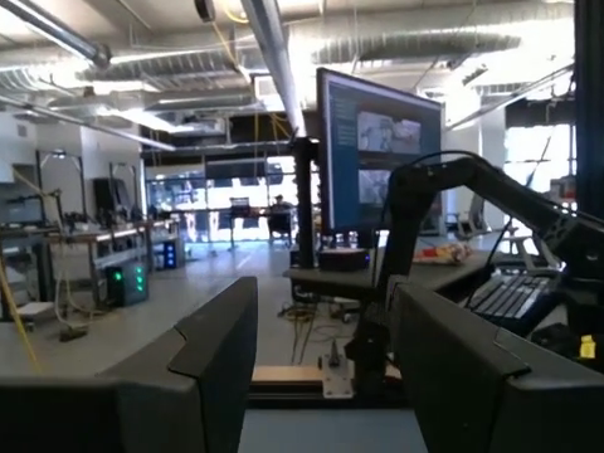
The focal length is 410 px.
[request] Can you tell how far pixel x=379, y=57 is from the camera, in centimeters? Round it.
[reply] I'd estimate 438 cm.
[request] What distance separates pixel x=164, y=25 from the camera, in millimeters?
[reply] About 4312 mm.
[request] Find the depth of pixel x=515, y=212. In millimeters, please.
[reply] Looks like 543 mm.
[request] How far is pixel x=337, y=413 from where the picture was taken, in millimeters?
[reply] Close to 684 mm.
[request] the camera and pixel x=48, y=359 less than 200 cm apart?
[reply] no
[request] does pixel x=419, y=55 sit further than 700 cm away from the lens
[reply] no
